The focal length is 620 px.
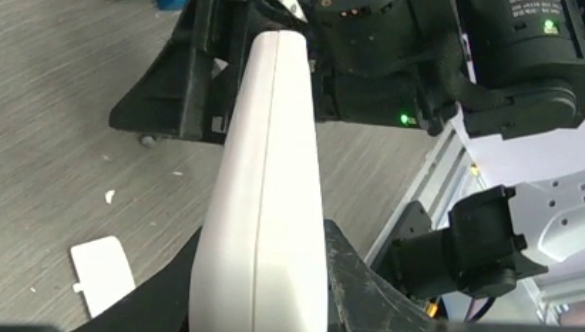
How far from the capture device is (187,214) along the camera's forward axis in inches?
17.91

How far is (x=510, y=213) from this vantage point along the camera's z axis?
538 millimetres

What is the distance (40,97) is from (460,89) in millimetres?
260

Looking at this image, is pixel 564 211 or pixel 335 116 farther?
pixel 564 211

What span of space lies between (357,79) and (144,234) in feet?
0.609

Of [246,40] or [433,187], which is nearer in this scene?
[246,40]

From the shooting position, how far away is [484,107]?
1.032 feet

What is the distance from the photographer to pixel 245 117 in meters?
0.117

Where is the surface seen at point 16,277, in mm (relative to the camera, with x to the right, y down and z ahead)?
(-155, 62, 342)

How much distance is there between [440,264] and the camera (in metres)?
0.592

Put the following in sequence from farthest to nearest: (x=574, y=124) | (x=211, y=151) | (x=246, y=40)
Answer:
(x=211, y=151)
(x=246, y=40)
(x=574, y=124)

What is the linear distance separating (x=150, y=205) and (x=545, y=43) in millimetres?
273

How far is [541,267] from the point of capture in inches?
21.20

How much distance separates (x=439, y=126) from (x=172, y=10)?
0.870ft

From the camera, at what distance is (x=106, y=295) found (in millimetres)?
379

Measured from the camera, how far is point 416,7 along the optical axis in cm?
28.5

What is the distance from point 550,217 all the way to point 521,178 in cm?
37.2

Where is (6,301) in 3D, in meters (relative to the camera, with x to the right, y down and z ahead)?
(-0.157, 0.074, 0.334)

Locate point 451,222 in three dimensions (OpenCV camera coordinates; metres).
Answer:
(0.149, 0.053, 0.580)

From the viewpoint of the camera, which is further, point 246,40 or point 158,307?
point 246,40

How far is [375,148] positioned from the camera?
2.294 ft

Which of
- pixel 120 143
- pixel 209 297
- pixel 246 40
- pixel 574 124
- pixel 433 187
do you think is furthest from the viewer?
pixel 433 187

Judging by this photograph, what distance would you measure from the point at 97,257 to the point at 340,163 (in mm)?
312
